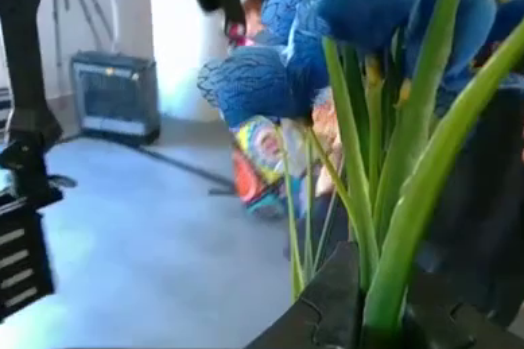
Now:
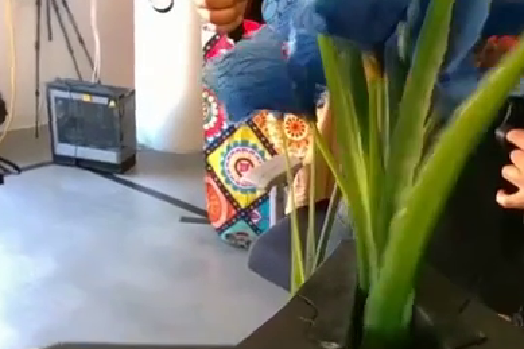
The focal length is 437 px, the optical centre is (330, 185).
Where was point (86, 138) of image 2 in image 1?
[112, 110]
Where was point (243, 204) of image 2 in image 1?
[270, 180]
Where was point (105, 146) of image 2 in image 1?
[131, 118]
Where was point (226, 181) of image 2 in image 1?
[254, 157]
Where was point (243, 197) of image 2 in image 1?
[270, 173]
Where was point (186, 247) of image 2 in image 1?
[217, 220]
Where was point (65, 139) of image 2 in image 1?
[91, 112]
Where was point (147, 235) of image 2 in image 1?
[178, 209]
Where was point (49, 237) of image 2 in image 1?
[86, 214]
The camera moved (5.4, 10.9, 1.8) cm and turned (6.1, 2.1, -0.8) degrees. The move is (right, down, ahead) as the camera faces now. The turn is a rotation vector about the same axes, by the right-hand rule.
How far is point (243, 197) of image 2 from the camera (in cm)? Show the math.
Same point in image 1: (270, 173)
Lens distortion: small
Without the rotation = (270, 173) rotated by (-6.1, -2.1, 0.8) degrees = (253, 219)
Disparity in y = 219 - 197 = 22 px
Pixels from centre = 219 - 185 = 34 px
Depth = (focal length * move down - pixels from centre * move ahead) / disparity = (437 * 10.9 - 34 * 1.8) / 22 = (4763.3 - 61.2) / 22 = 4702.1 / 22 = 213.7 cm
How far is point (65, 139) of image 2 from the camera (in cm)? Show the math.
Same point in image 1: (91, 112)
Lens distortion: small
Without the rotation = (91, 112) rotated by (-6.1, -2.1, 0.8) degrees = (74, 155)
Disparity in y = 155 - 139 = 16 px
Pixels from centre = 155 - 185 = -30 px
Depth = (focal length * move down - pixels from centre * move ahead) / disparity = (437 * 10.9 - (-30) * 1.8) / 16 = (4763.3 - (-54)) / 16 = 4817.3 / 16 = 301.1 cm
